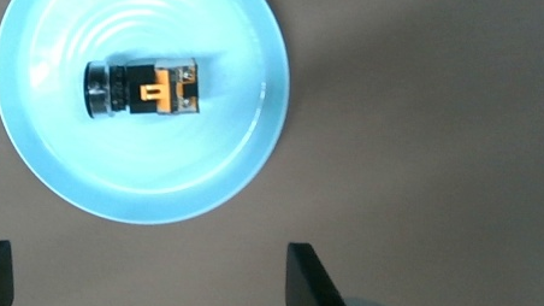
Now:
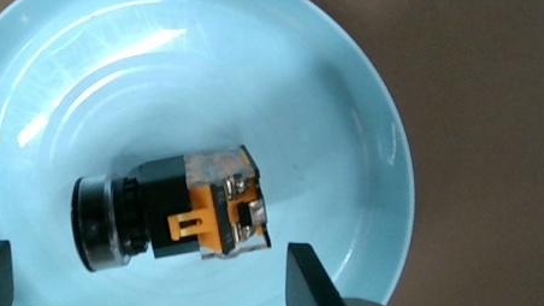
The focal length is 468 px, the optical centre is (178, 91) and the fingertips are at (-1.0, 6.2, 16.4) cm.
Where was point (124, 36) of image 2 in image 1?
out of view
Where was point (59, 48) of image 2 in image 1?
out of view
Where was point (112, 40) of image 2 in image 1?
out of view
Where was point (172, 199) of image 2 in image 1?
[144, 76]
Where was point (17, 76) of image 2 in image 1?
out of view
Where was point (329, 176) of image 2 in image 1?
[242, 85]
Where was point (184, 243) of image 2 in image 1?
[148, 103]
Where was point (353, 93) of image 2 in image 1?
[262, 36]
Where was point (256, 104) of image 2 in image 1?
[205, 33]
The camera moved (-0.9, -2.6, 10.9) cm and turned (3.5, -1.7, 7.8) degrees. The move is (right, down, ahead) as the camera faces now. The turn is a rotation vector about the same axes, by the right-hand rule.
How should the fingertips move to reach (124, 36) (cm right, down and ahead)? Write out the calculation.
In image 1: out of view, so can't triangulate
Estimated depth ≈ 18.1 cm
Right of the camera = (x - centre x) · depth / focal length = (124 - 178) · 18.1 / 468 = -2.1 cm
Down from the camera = (y - centre y) · depth / focal length = (36 - 91) · 18.1 / 468 = -2.1 cm
From the fingertips = (right, down, depth) - fingertips = (-2.1, -2.1, 18.1) - (-1.0, 6.2, 16.4) = (-1.1, -8.3, 1.7) cm
Between the fingers? no
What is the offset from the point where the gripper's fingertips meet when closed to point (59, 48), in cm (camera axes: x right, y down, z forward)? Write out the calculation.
In image 1: out of view, so can't triangulate
Estimated depth ≈ 18.5 cm
Right of the camera = (x - centre x) · depth / focal length = (59 - 178) · 18.5 / 468 = -4.7 cm
Down from the camera = (y - centre y) · depth / focal length = (48 - 91) · 18.5 / 468 = -1.7 cm
From the fingertips = (right, down, depth) - fingertips = (-4.7, -1.7, 18.5) - (-1.0, 6.2, 16.4) = (-3.7, -7.9, 2.1) cm
Between the fingers? no
